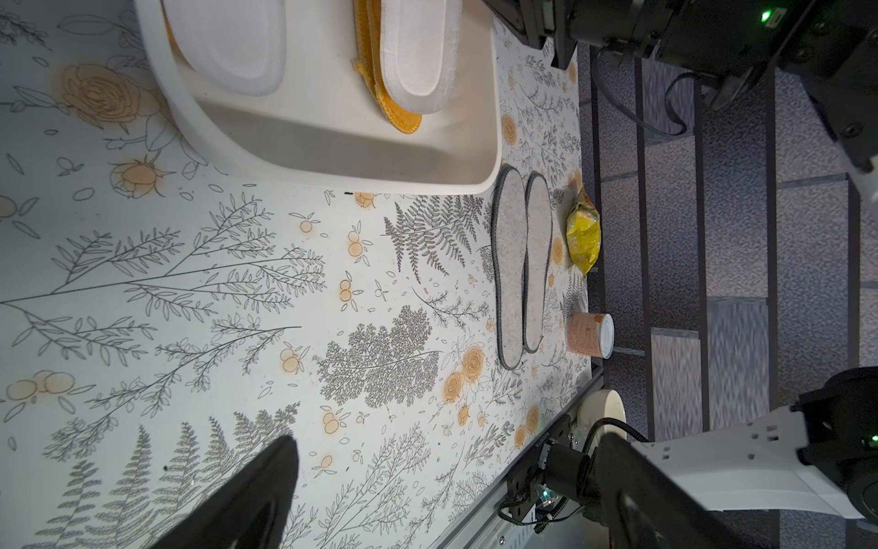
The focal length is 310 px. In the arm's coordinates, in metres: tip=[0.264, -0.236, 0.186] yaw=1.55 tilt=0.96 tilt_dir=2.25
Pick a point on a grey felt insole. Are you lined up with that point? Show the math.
Grey felt insole: at (538, 201)
Spot straight below the gripper: (260, 368)
Offset right in the image ≈ 0.377 m
Offset up in the image ≈ 0.189 m
Image right, in the arm's axes = (cos(yaw), sin(yaw)) = (cos(1.55), sin(1.55)) = (0.021, 1.000)
Image up, in the arm's axes = (-sin(yaw), cos(yaw)) = (-1.000, 0.021)
Move = offset right * image right + offset up * image up = 0.377 * (0.021, 1.000) + 0.189 * (-1.000, 0.021) = (-0.181, 0.381) m
Target = tip + move = (0.264, -0.236) + (-0.181, 0.381) = (0.083, 0.145) m
Distance to move = sqrt((-0.181)^2 + 0.381^2) = 0.422 m
Lined up (within 0.02 m)? 0.422 >= 0.02, so no
